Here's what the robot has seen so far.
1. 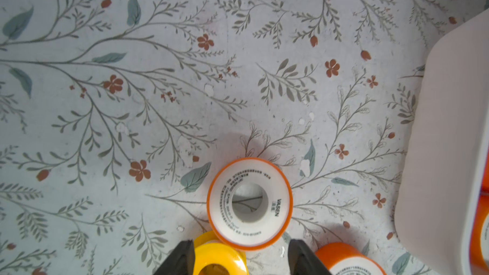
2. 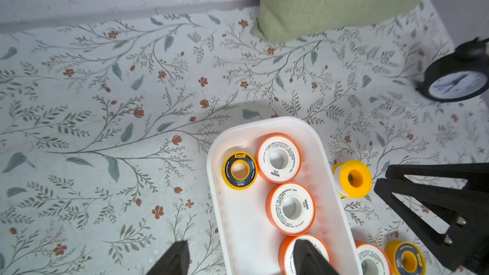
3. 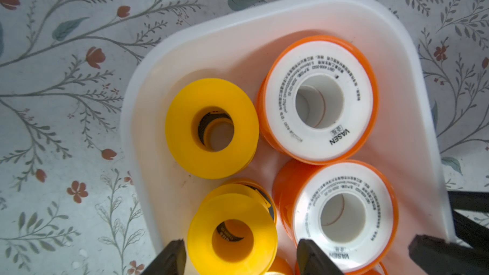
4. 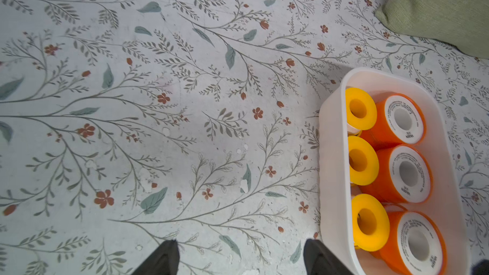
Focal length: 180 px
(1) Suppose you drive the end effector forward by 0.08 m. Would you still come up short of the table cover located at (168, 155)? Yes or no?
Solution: Yes
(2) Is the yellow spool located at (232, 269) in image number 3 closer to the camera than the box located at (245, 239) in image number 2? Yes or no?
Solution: Yes
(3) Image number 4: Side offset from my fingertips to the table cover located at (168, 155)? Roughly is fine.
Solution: Left 0.09 m
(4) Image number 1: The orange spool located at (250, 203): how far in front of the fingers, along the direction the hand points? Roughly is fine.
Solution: ~0.07 m
